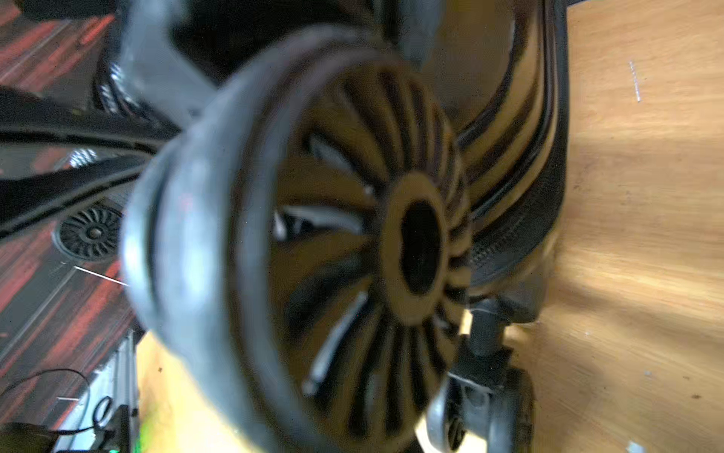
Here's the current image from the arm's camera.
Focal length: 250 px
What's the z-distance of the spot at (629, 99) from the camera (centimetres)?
20.5 cm

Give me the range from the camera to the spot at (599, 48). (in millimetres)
247 mm

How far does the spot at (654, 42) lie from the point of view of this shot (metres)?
0.217 m

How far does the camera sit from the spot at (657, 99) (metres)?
0.192 m

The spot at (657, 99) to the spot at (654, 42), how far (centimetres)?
6.8 cm

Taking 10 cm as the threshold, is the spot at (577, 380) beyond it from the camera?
yep

